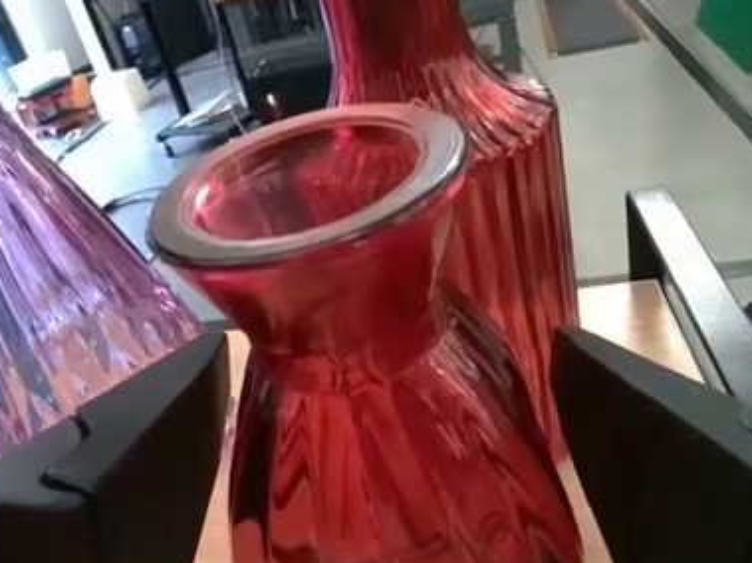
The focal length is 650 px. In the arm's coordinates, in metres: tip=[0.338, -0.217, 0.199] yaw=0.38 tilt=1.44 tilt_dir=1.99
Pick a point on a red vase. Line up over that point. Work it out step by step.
Red vase: at (368, 383)
Spot straight below the gripper: (394, 356)
Offset right in the picture ~ -0.001 m
Offset up in the picture ~ -0.024 m
Picture right, in the arm's axes = (cos(yaw), sin(yaw)) = (cos(0.38), sin(0.38)) = (0.929, 0.371)
Picture up, in the arm's axes = (-sin(yaw), cos(yaw)) = (-0.371, 0.929)
Move = offset right * picture right + offset up * picture up = -0.001 * (0.929, 0.371) + (-0.024) * (-0.371, 0.929) = (0.008, -0.023) m
New position = tip + move = (0.338, -0.217) + (0.008, -0.023) = (0.346, -0.240) m
Length of the move = sqrt(0.008**2 + (-0.023)**2) = 0.024 m
Lined up already (within 0.02 m)? 0.024 >= 0.02, so no
